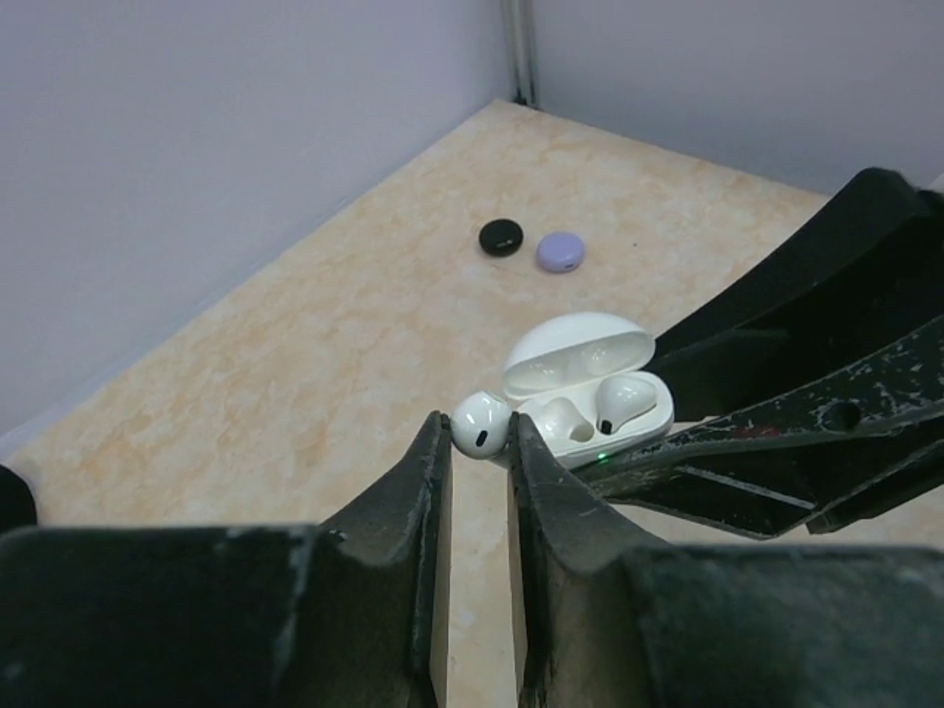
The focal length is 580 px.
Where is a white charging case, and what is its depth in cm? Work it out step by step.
Pixel: (562, 360)
Endpoints: (557, 317), (617, 451)
Span in the image = sqrt((617 - 557)^2 + (451 - 317)^2) = 147 px
Real span ≈ 4.2 cm
Depth = focal length * real span / span in the image = 580 * 4.2 / 147 = 16.6 cm
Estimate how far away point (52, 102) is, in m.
0.474
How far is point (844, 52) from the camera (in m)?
0.556
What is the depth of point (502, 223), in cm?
63.5
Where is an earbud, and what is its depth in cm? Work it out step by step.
Pixel: (624, 397)
Endpoints: (598, 405), (655, 402)
Span in the image = sqrt((655 - 598)^2 + (405 - 402)^2) = 57 px
Real span ≈ 1.6 cm
Depth = focal length * real span / span in the image = 580 * 1.6 / 57 = 16.3 cm
